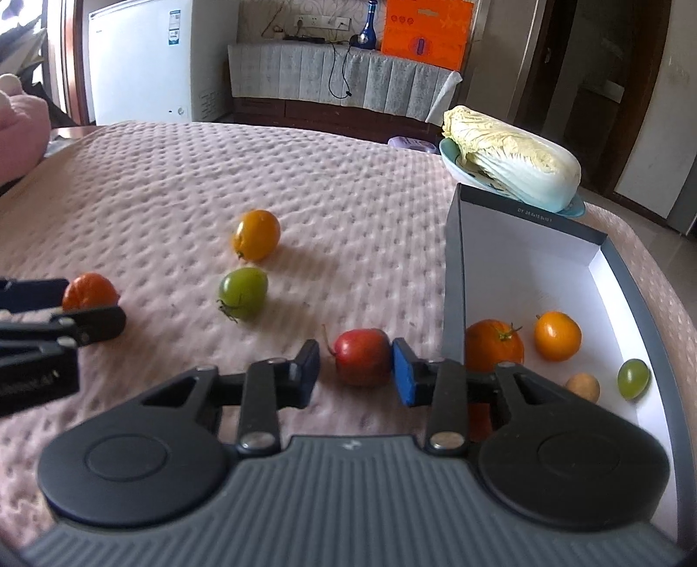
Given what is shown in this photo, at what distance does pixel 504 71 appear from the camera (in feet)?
5.088

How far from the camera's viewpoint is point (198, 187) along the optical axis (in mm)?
285

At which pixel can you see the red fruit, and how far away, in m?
[362, 357], 0.148 m

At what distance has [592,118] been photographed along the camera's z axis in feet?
7.107

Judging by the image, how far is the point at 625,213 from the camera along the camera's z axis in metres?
1.837

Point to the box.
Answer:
[453,279]

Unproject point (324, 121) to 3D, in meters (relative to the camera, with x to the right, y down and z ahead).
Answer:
(-0.155, -0.780, 1.595)

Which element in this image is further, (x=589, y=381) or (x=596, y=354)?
(x=596, y=354)

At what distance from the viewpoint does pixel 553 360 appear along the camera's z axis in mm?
173

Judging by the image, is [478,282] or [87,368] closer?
[87,368]

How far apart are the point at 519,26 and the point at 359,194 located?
1977mm

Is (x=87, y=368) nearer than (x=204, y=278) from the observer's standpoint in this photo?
Yes

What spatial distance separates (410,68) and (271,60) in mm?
720

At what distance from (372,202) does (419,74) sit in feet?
4.578

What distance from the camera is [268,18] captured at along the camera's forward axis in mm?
1555

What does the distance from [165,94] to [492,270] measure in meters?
1.837

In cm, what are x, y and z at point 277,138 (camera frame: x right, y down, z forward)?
(-10.0, -16.9, 39.1)

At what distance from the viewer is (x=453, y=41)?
1203mm

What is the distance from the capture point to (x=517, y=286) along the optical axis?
23.3 centimetres
